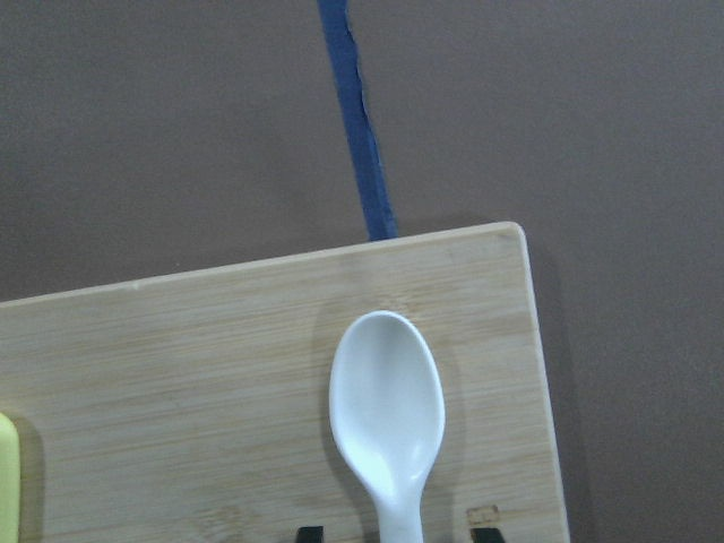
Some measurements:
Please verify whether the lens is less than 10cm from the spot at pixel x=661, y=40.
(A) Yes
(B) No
(B)
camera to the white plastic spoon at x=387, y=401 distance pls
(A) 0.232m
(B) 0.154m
(B)
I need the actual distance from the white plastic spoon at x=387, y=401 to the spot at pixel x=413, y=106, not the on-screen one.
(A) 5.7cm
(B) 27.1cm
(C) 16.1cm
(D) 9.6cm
(D)
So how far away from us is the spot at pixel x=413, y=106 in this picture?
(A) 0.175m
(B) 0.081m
(A)
